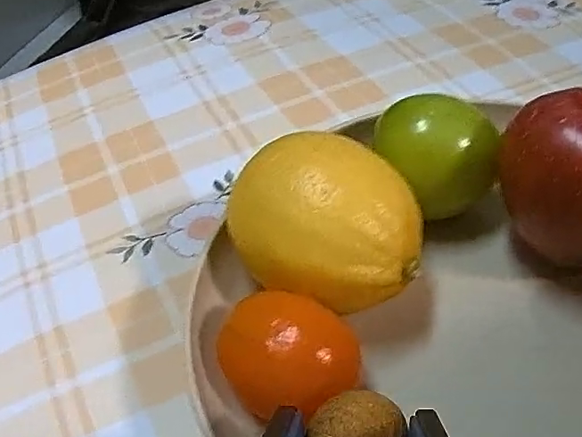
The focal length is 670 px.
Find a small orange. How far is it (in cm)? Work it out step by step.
Pixel: (288, 352)
Endpoints: (230, 390), (340, 317)
Size in pixels = √((340 − 230)² + (390 − 317)²) = 132 px
Real size ≈ 3.7 cm
Depth = focal length × real size ÷ size in pixels = 670 × 3.7 ÷ 132 = 18.8 cm
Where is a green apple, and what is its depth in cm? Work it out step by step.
Pixel: (437, 153)
Endpoints: (405, 97), (480, 200)
Size in pixels = √((480 − 405)² + (200 − 97)²) = 127 px
Real size ≈ 4.4 cm
Depth = focal length × real size ÷ size in pixels = 670 × 4.4 ÷ 127 = 23.2 cm
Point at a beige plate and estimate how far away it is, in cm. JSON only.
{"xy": [527, 375], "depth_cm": 20.4}
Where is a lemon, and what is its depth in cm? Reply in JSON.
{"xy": [323, 219], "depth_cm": 19.1}
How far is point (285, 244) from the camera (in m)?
0.193
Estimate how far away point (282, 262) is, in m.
0.194
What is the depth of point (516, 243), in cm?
23.9
